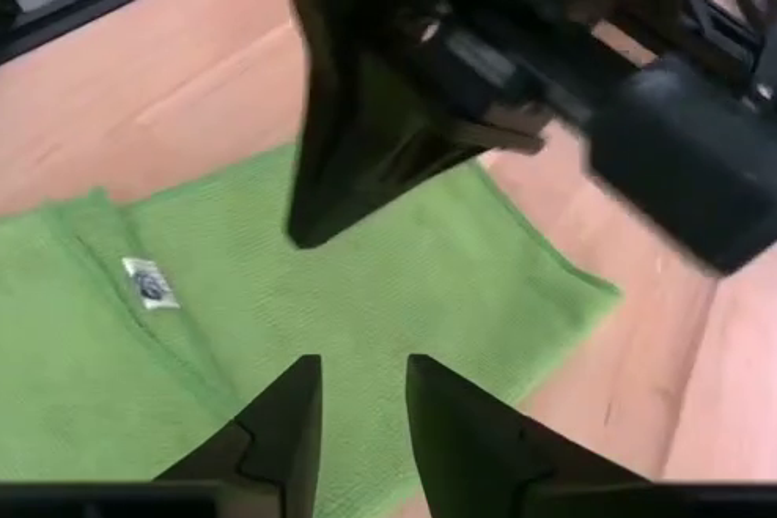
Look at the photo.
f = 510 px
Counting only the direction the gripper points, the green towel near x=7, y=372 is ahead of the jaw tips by 0.050 m.
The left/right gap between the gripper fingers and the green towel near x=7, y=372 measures 0.114 m to the left.
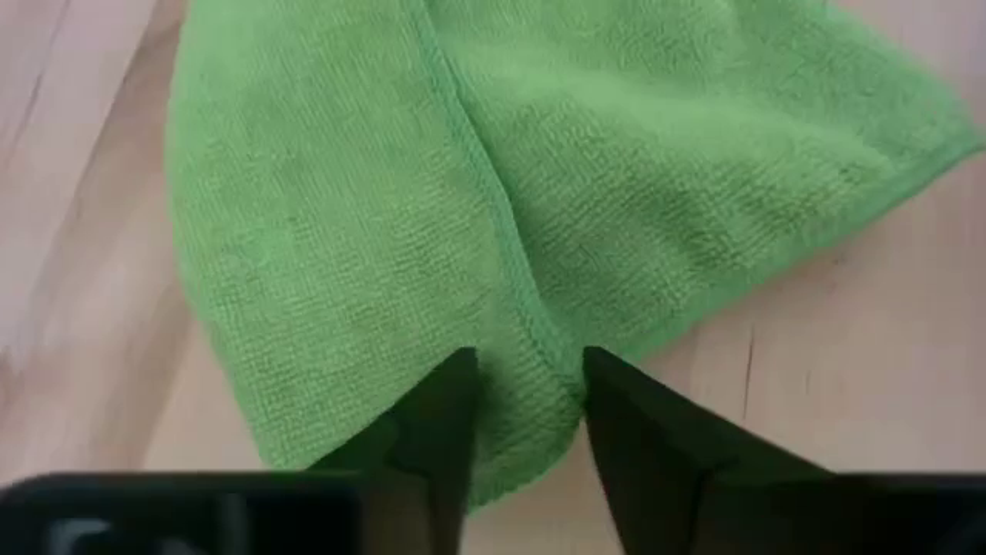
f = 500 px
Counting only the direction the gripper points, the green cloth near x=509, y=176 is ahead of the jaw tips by 0.030 m.
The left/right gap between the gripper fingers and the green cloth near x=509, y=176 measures 0.005 m to the left.
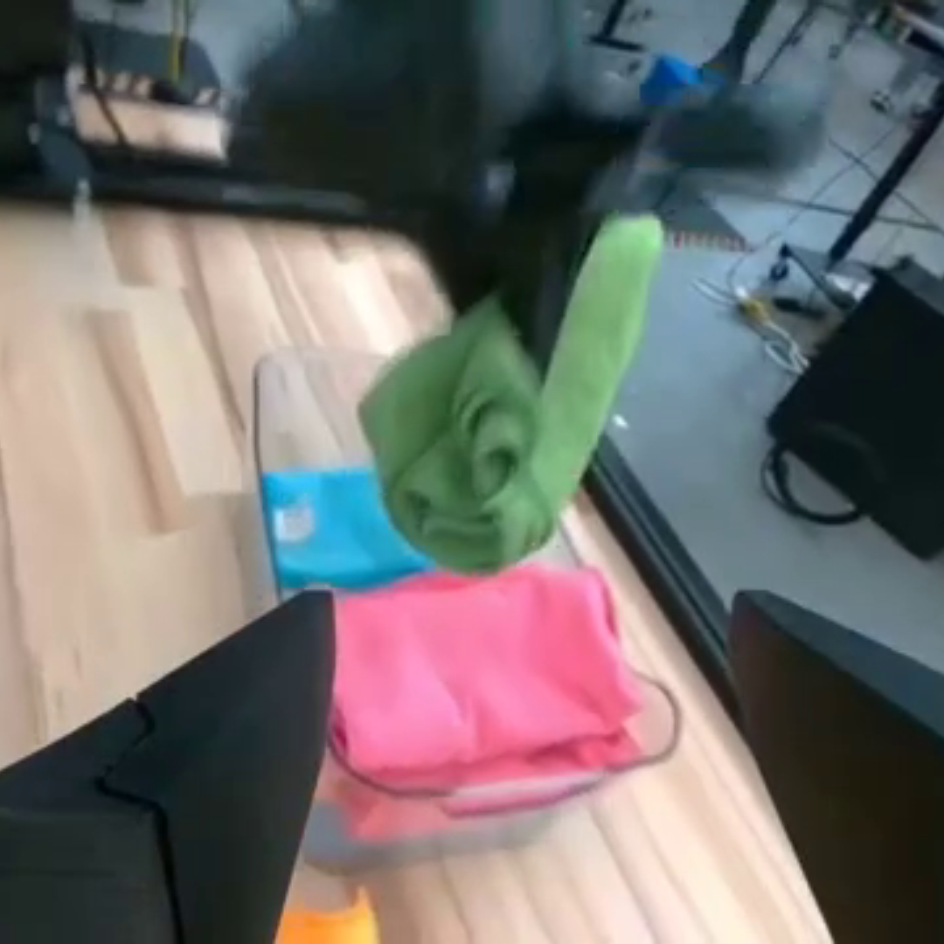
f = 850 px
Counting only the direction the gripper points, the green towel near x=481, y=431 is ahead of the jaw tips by 0.170 m.
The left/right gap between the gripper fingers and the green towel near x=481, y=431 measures 0.005 m to the left.
